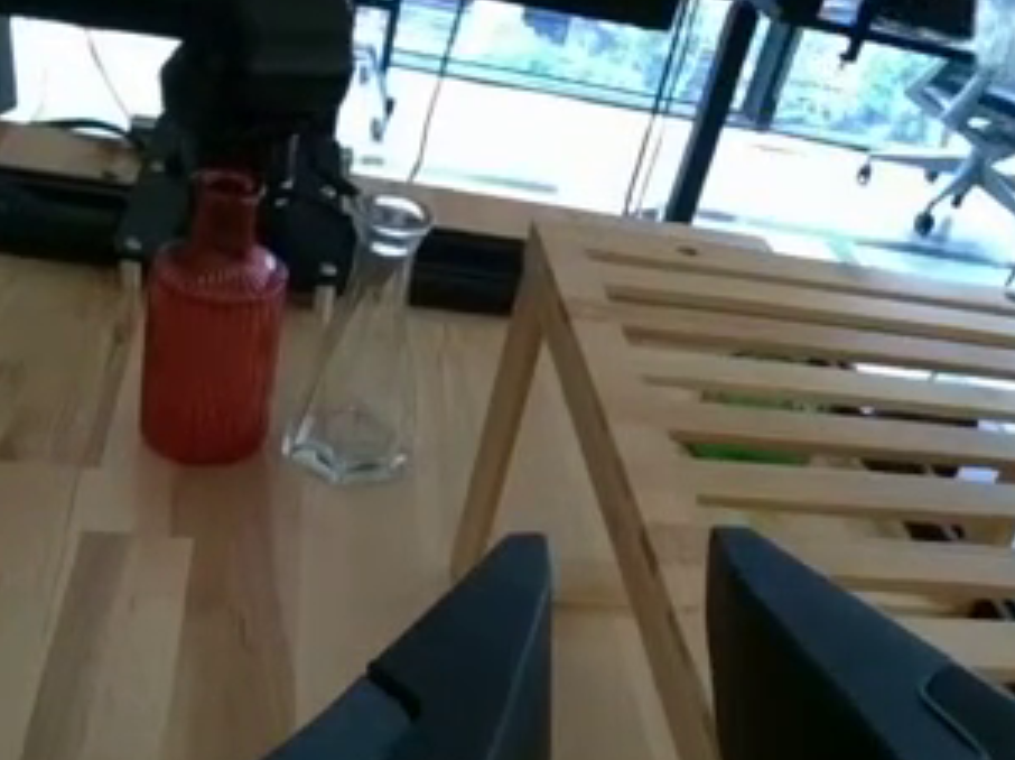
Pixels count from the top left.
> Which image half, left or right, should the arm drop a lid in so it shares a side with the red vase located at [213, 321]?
left
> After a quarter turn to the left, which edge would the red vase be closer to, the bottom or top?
bottom
